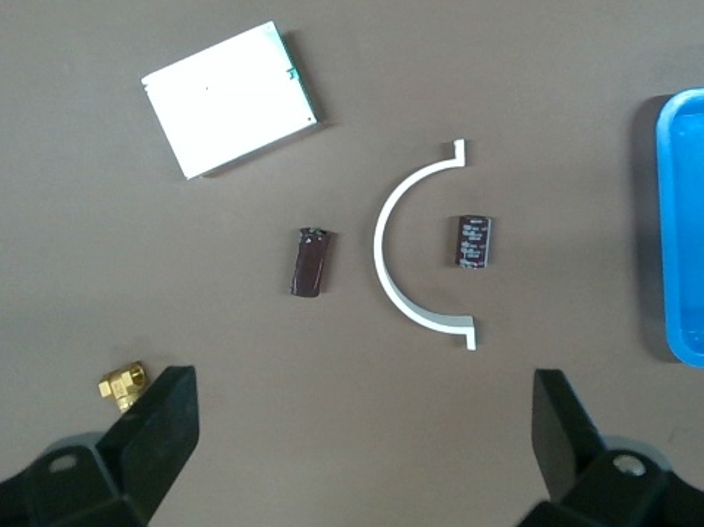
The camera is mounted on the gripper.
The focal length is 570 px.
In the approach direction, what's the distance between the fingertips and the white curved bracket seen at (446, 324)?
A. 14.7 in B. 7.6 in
A.
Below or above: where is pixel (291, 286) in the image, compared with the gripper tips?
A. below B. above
B.
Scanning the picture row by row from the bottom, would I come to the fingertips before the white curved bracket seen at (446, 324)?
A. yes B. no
A.
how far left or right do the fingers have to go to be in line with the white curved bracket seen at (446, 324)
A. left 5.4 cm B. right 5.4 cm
B.
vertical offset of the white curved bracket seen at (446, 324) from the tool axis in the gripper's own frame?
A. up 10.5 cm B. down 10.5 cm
B.
